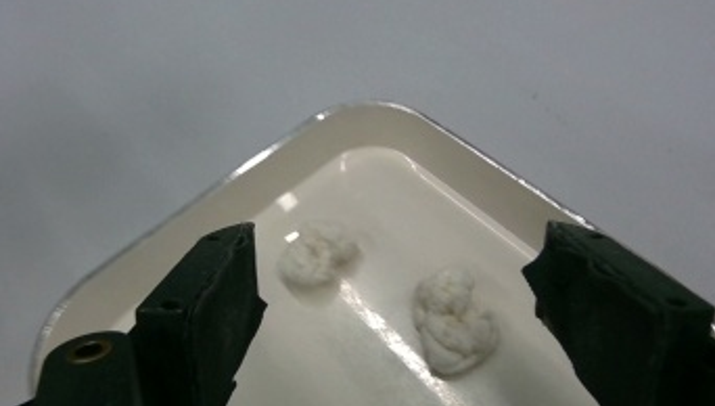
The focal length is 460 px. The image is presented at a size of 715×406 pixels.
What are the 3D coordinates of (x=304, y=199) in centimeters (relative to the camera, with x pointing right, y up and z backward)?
(-2.0, 0.1, -17.3)

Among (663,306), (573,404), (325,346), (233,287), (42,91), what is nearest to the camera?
(663,306)

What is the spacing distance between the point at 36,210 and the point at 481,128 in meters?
0.190

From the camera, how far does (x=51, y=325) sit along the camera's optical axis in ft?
0.454

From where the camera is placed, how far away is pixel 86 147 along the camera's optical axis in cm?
21.3

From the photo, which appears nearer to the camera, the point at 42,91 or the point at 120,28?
the point at 42,91

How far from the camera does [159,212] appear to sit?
182 millimetres

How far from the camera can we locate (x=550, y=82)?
0.623 ft

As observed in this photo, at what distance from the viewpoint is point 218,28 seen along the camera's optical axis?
10.04 inches

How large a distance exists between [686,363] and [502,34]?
0.596 ft

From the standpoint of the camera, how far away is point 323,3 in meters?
0.253

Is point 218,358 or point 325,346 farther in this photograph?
point 325,346

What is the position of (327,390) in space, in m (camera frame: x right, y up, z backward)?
(-0.009, -0.054, -0.129)

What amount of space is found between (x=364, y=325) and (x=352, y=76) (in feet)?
0.399

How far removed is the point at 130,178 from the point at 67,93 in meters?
0.086

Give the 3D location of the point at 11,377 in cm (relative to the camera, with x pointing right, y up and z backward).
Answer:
(-11.7, -5.9, -15.0)

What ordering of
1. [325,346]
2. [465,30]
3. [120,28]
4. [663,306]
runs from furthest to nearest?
[120,28] → [465,30] → [325,346] → [663,306]

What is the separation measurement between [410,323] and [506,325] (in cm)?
2.8

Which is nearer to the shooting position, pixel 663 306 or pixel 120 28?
pixel 663 306

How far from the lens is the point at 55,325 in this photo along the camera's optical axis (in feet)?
0.454

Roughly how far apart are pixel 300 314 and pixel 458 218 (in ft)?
0.205

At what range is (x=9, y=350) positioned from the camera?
15.7cm

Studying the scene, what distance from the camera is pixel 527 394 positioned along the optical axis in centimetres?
12.0
